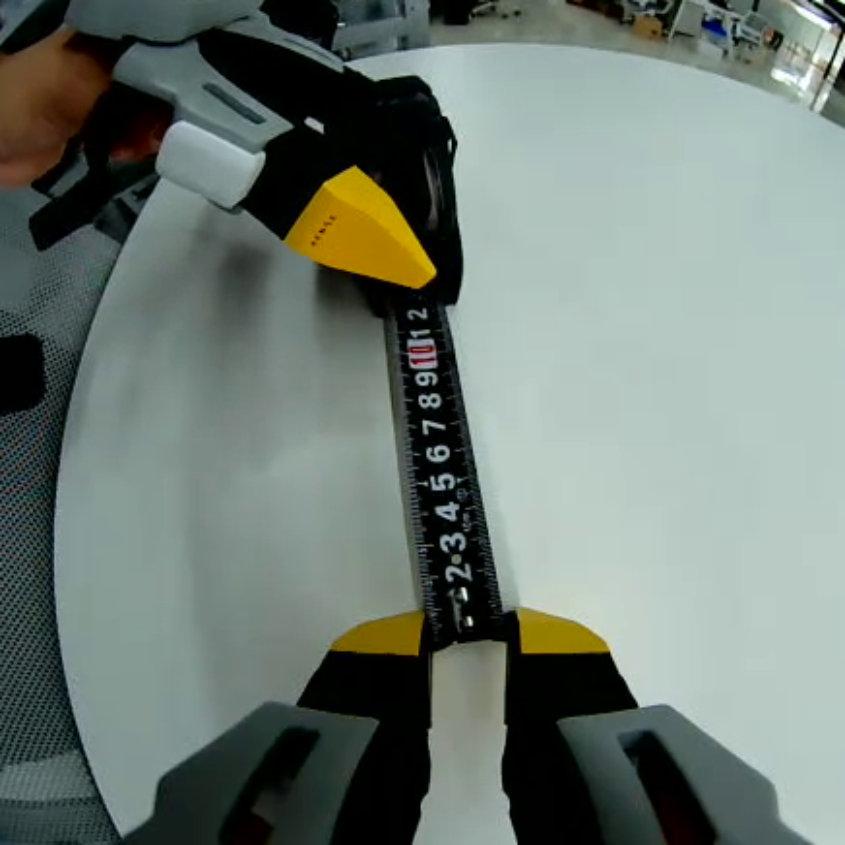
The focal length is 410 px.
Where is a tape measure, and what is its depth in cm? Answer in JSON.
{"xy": [458, 584], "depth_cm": 10.9}
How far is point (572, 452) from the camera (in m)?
0.15
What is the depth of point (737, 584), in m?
0.12
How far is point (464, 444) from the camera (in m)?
0.13
